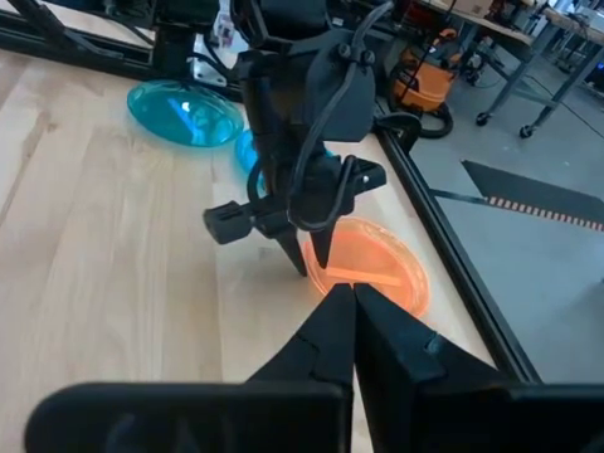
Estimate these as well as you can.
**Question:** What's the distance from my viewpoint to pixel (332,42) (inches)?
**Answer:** 11in

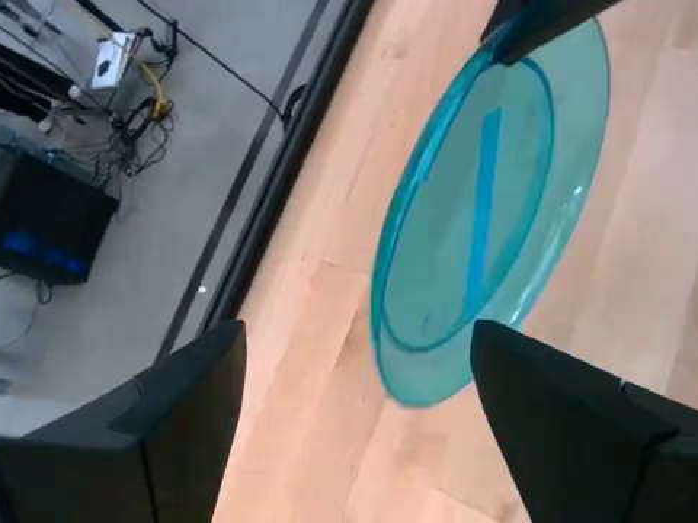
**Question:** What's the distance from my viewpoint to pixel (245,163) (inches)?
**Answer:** 77in

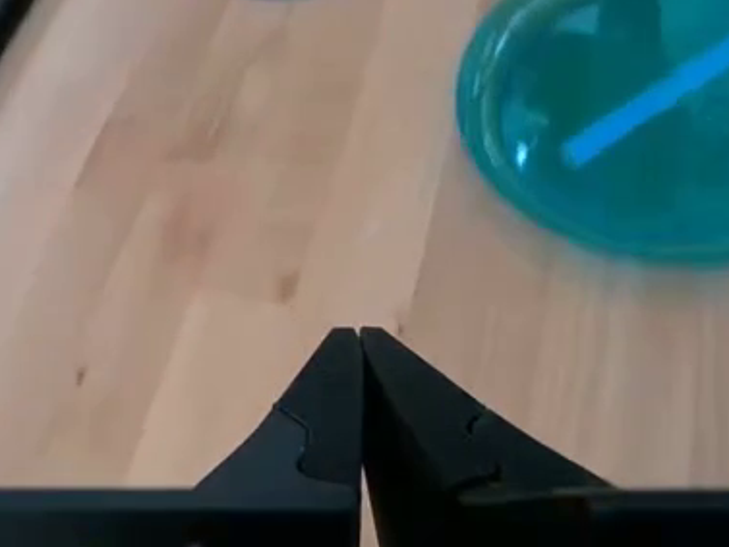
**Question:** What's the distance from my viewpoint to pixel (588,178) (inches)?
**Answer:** 10in

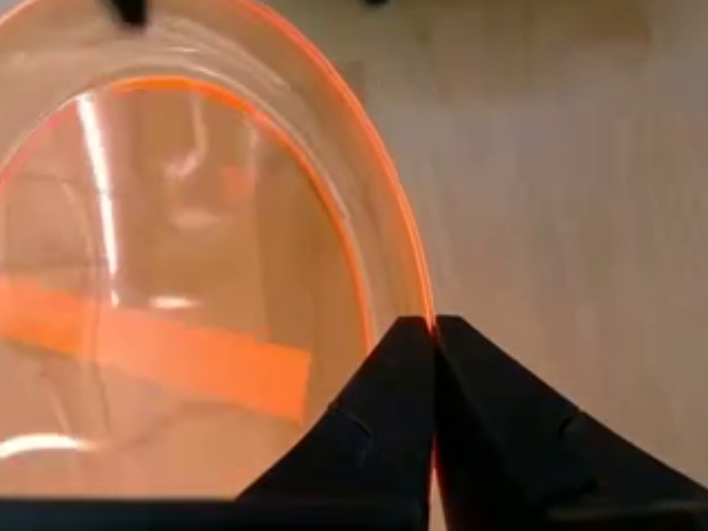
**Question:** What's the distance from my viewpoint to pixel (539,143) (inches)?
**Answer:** 9in

